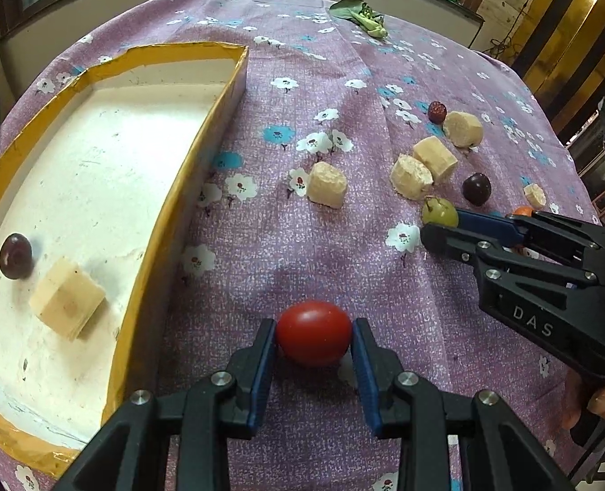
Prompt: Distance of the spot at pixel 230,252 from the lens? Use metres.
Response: roughly 0.141 m

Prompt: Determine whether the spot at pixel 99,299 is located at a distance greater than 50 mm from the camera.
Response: yes

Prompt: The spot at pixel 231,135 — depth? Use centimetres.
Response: roughly 18.4 cm

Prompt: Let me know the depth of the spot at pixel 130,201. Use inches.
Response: roughly 5.7 in

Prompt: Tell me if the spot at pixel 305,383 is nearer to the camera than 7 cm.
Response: no

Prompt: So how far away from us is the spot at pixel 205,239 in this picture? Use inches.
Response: roughly 5.6 in

